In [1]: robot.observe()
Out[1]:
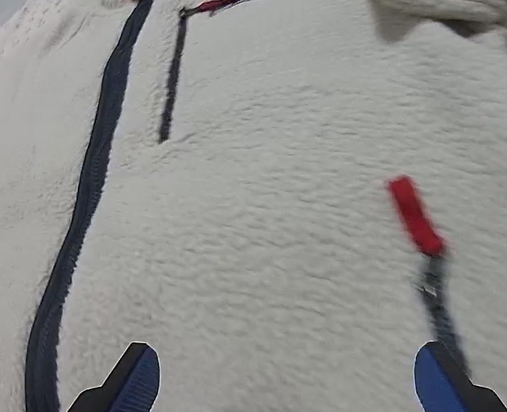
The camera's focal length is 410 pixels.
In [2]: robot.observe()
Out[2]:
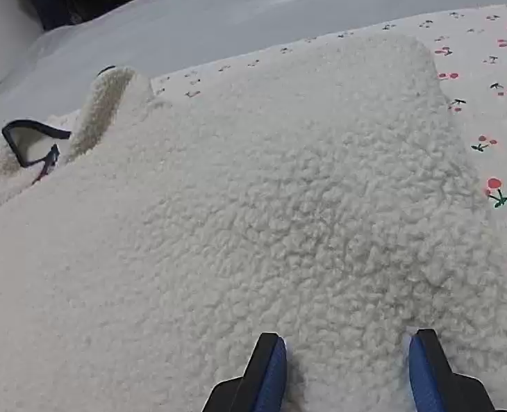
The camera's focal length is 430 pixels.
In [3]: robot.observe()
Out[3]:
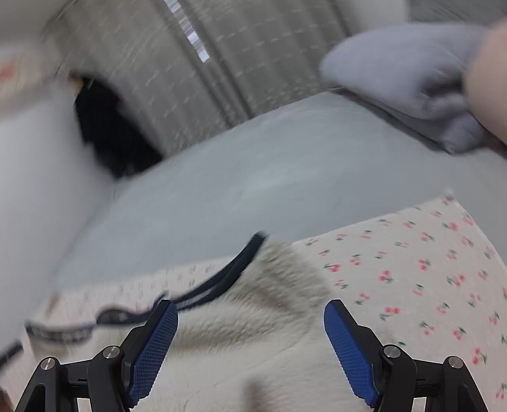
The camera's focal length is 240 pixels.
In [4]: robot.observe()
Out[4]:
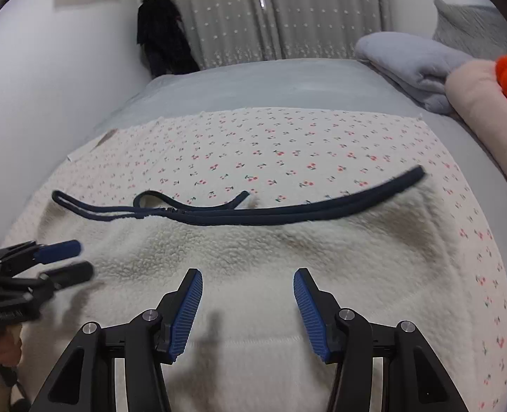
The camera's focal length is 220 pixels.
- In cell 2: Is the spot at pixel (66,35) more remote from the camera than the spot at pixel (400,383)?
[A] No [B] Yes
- B
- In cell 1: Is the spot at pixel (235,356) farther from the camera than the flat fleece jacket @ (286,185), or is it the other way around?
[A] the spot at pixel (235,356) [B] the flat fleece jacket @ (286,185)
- B
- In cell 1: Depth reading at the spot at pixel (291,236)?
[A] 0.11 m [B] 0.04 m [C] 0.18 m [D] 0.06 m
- C
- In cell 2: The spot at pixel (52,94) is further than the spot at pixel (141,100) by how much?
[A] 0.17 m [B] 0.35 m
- B
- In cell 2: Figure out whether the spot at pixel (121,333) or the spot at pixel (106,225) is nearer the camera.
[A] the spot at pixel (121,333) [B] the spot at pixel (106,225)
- A
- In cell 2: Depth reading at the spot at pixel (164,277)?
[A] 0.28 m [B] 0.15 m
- B
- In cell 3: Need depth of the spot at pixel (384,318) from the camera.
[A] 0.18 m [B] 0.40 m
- A
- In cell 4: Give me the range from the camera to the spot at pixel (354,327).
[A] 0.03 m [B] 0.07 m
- B
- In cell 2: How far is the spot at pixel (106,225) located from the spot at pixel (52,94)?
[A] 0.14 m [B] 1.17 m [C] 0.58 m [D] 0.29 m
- C
